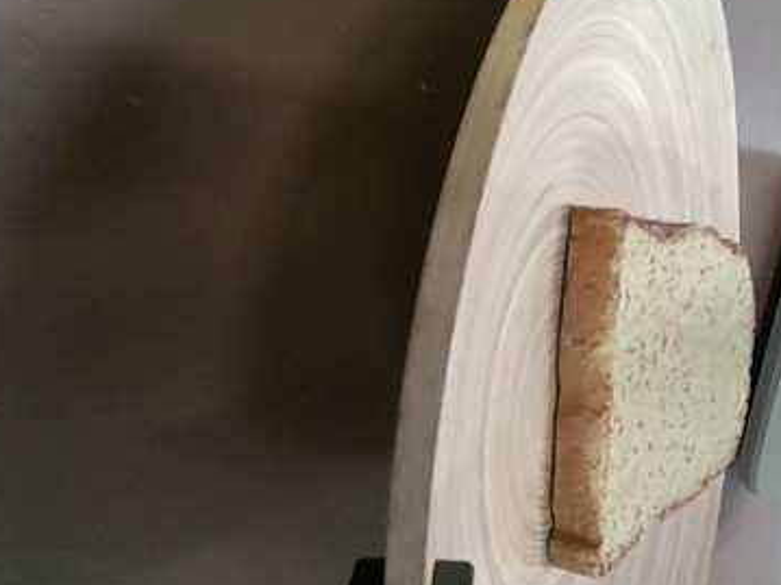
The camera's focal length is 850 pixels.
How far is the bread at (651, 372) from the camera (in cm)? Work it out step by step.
True span ≈ 9.7 cm
Edge pixels: (637, 540), (665, 225)
Span in the image = sqrt((665 - 637)^2 + (540 - 225)^2) = 316 px
Depth = focal length * true span / span in the image = 850 * 9.7 / 316 = 26.1 cm
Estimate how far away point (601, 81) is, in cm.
23.0
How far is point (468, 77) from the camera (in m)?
0.253
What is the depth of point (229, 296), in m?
0.199
